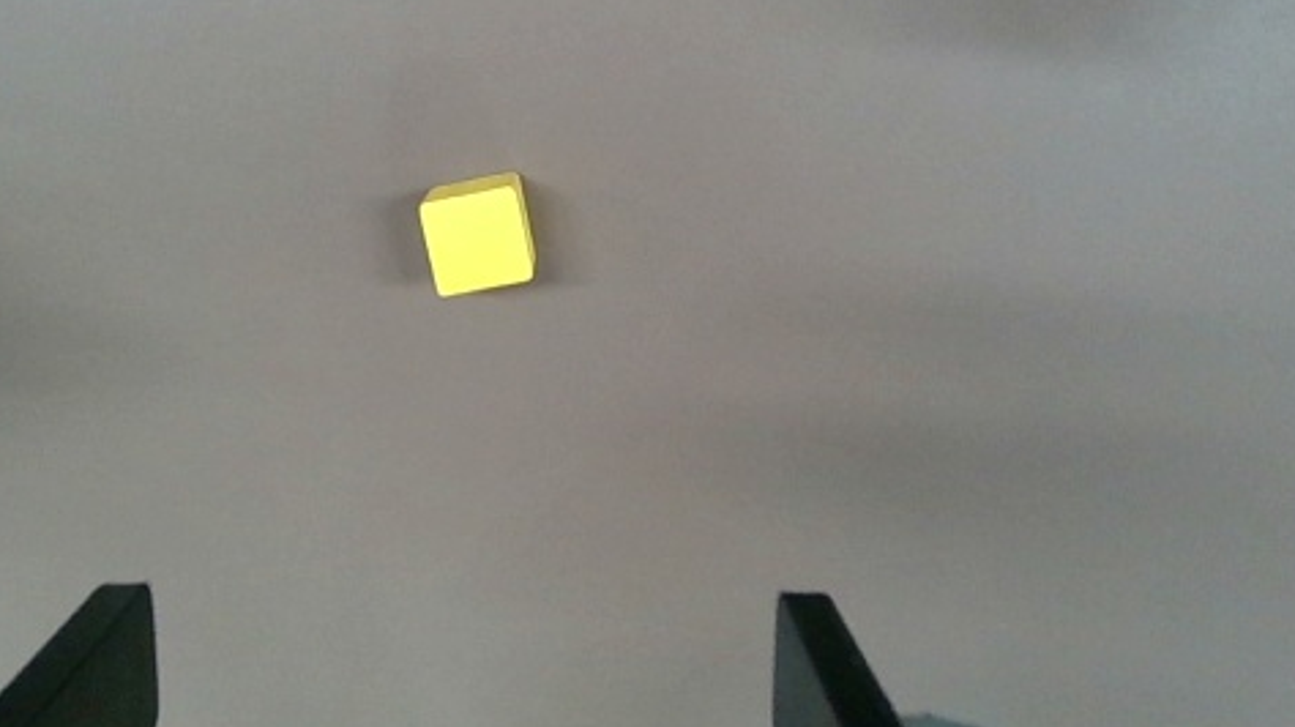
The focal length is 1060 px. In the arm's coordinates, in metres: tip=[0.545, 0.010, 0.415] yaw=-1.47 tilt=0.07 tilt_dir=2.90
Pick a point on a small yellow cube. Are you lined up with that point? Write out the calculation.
Small yellow cube: at (474, 222)
Where the gripper would land: (536, 203)
Gap right in the picture ≈ -0.029 m
Gap up in the picture ≈ -0.002 m
Picture right, in the arm's axes = (cos(yaw), sin(yaw)) = (cos(-1.47), sin(-1.47)) = (0.101, -0.995)
Picture up, in the arm's axes = (-sin(yaw), cos(yaw)) = (0.995, 0.101)
Move = gap right * picture right + gap up * picture up = -0.029 * (0.101, -0.995) + (-0.002) * (0.995, 0.101) = (-0.005, 0.029) m
Target = tip + move = (0.545, 0.010) + (-0.005, 0.029) = (0.540, 0.039) m
Distance to move = sqrt((-0.005)^2 + 0.029^2) = 0.029 m
Lined up (within 0.02 m)? 0.029 >= 0.02, so no
